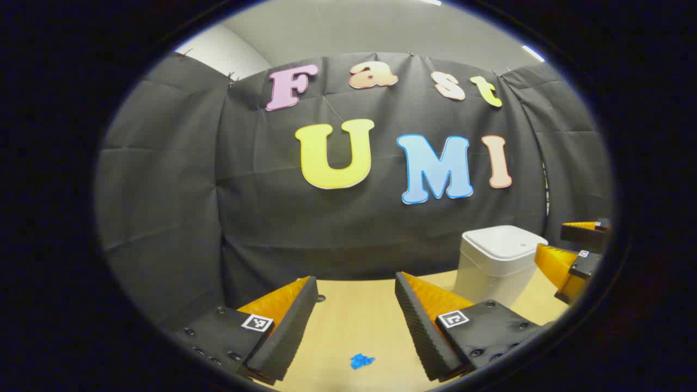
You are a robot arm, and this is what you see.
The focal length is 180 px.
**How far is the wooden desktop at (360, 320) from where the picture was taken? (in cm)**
46.9 cm

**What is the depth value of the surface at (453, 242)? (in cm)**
78.7 cm

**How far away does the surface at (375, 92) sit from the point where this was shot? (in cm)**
78.1 cm

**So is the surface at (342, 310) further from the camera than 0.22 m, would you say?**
yes

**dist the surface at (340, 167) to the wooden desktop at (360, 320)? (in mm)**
724 mm

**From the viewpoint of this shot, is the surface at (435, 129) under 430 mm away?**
no

